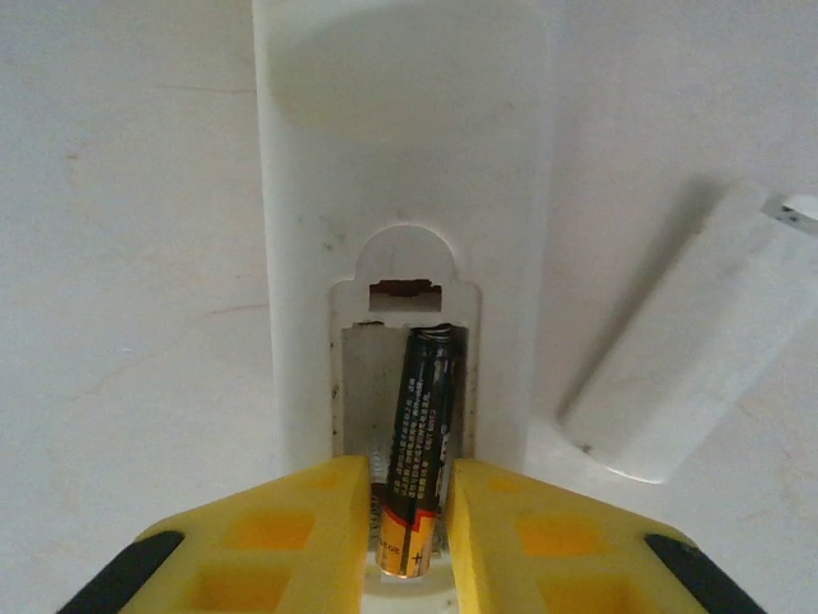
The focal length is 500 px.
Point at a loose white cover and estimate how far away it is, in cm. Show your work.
Pixel: (690, 371)
Endpoints: (605, 464), (788, 225)
Apparent size = √((788 − 605)² + (464 − 225)²) = 301 px
Physical size ≈ 5.6 cm
Depth = focal length × physical size / apparent size = 500 × 5.6 / 301 = 9.3 cm
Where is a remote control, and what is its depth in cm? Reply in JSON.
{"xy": [403, 168], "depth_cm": 7.5}
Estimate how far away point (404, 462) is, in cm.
8.5
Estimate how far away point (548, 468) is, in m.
0.11
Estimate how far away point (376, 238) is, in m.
0.08
